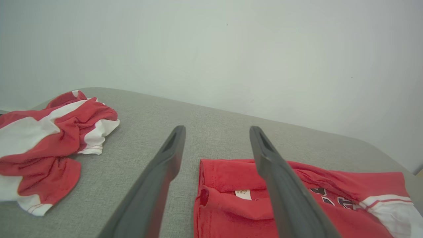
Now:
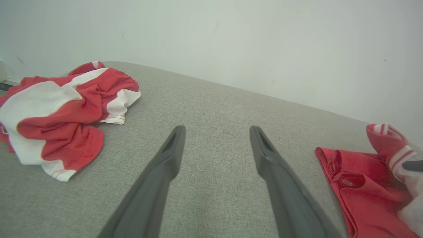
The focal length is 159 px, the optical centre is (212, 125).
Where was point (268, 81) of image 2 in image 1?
[246, 100]
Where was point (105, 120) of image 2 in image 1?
[83, 151]
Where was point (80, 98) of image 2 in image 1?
[58, 131]
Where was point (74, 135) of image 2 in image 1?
[51, 169]
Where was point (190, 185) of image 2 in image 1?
[165, 211]
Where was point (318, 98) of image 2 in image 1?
[294, 114]
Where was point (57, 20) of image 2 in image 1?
[39, 47]
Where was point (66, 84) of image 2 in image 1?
[44, 117]
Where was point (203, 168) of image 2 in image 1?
[179, 194]
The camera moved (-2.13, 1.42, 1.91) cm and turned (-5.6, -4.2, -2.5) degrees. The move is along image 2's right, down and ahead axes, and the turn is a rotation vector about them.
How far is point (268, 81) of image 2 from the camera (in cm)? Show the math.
In image 1: (246, 100)
Lens distortion: small
Without the rotation = (246, 100) rotated by (5.6, 4.2, 2.5) degrees = (261, 85)
Parallax in x = 261 - 268 = -7 px, too small to triangulate
Depth by eye: about 63.2 cm
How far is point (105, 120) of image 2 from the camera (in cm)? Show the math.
In image 1: (83, 151)
Lens distortion: small
Without the rotation = (83, 151) rotated by (5.6, 4.2, 2.5) degrees = (102, 129)
Parallax in y = 129 - 120 = 9 px, too small to triangulate
Depth by eye: about 21.8 cm
